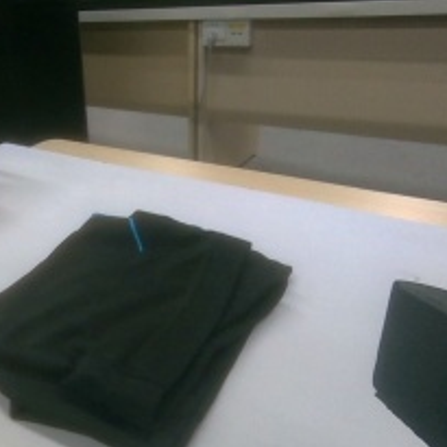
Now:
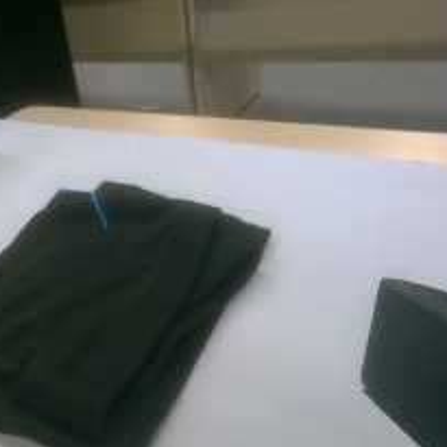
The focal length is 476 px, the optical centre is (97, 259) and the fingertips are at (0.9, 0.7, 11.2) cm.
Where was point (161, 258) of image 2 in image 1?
[196, 281]
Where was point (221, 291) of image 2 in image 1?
[249, 315]
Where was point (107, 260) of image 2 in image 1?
[143, 280]
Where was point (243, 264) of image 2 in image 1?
[269, 294]
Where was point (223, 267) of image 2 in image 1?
[252, 294]
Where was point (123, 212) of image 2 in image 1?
[158, 238]
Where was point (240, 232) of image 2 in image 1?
[266, 266]
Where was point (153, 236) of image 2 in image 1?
[187, 262]
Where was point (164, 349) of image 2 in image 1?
[202, 360]
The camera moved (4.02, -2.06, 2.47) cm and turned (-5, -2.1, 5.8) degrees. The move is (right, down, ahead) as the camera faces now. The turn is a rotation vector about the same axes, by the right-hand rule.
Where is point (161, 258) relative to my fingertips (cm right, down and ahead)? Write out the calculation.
In image 1: (196, 281)
Lens distortion: small
Without the rotation = (196, 281) rotated by (5, 2.1, -5.8) degrees = (214, 228)
Shift in x = 214 - 161 = 53 px
Pixels from centre = 214 - 97 = 117 px
Depth = (focal length * move right - pixels from centre * move ahead) / shift = (476 * 4.02 - 117 * 2.47) / 53 = (1913.52 - 288.99) / 53 = 1624.53 / 53 = 30.7 cm
Right of the camera = (x - centre x) * depth / focal length = (161 - 97) * 30.7 / 476 = 4.1 cm
Down from the camera = (y - centre y) * depth / focal length = (258 - 259) * 30.7 / 476 = -0.1 cm
Offset = (right, down, depth) - fingertips = (4.1, -0.1, 30.7) - (0.9, 0.7, 11.2) = (3.2, -0.8, 19.5) cm
If I closed now, would that point be between the fingertips? no
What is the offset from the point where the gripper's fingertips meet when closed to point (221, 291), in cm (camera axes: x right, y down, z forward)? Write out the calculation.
In image 1: (249, 315)
Lens distortion: small
Without the rotation = (249, 315) rotated by (5, 2.1, -5.8) degrees = (270, 257)
Shift in x = 270 - 221 = 49 px
Pixels from centre = 270 - 97 = 173 px
Depth = (focal length * move right - pixels from centre * move ahead) / shift = (476 * 4.02 - 173 * 2.47) / 49 = (1913.52 - 427.31) / 49 = 1486.21 / 49 = 30.3 cm
Right of the camera = (x - centre x) * depth / focal length = (221 - 97) * 30.3 / 476 = 7.9 cm
Down from the camera = (y - centre y) * depth / focal length = (291 - 259) * 30.3 / 476 = 2.0 cm
Offset = (right, down, depth) - fingertips = (7.9, 2.0, 30.3) - (0.9, 0.7, 11.2) = (7.0, 1.3, 19.1) cm
If I closed now, would that point be between the fingertips? no
